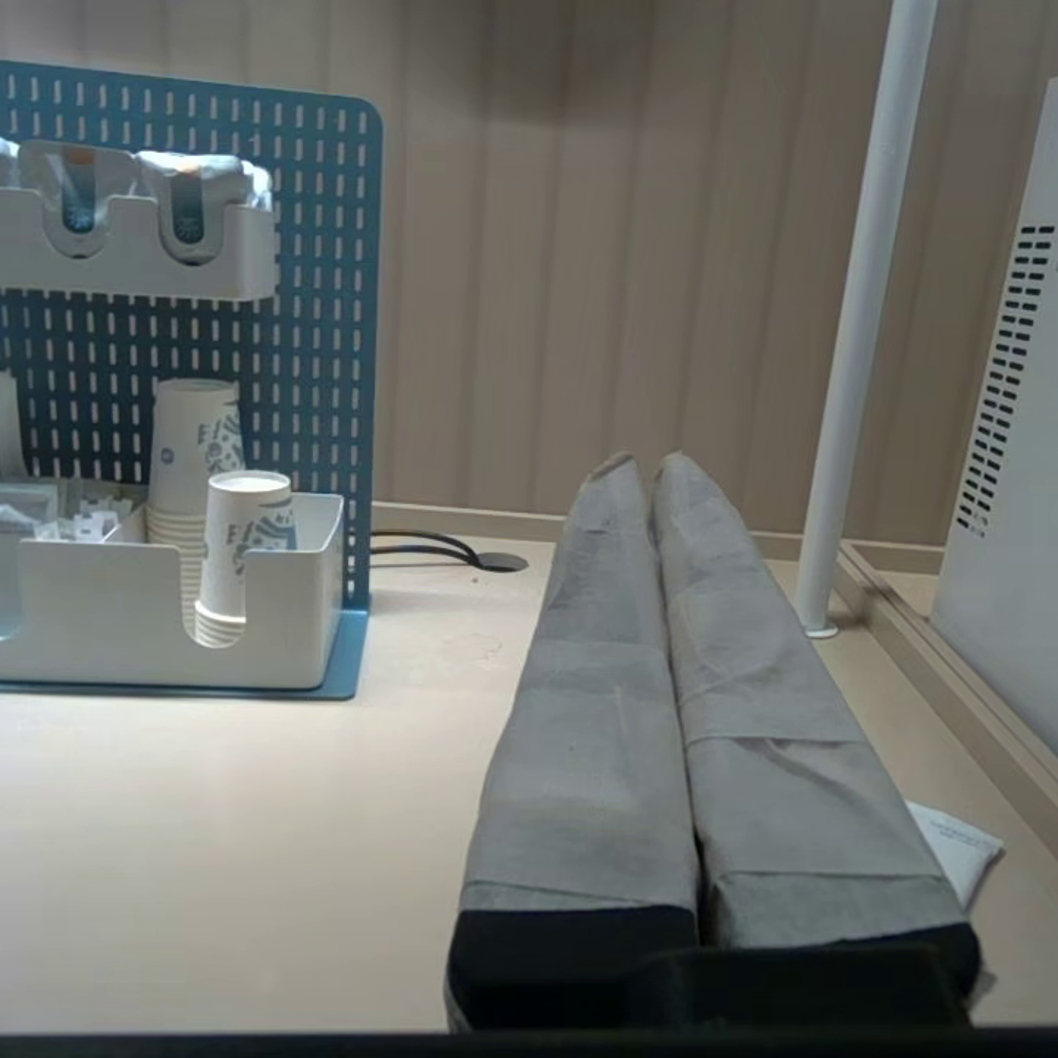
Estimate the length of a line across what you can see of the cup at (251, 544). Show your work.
Physical size ~ 5.6 cm
Endpoints: (205, 541), (295, 548)
Size in the image = sqrt((295 - 205)**2 + (548 - 541)**2) = 90 px
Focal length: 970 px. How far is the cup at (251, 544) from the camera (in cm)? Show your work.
Distance from the camera = focal length * physical size / size in the image = 970 * 5.6 / 90 = 60.4 cm
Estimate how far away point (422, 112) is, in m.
0.902
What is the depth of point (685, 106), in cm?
91.1
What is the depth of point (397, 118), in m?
0.901
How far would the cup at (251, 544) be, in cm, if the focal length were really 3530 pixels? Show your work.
Distance from the camera = focal length * physical size / size in the image = 3530 * 5.6 / 90 = 219.6 cm
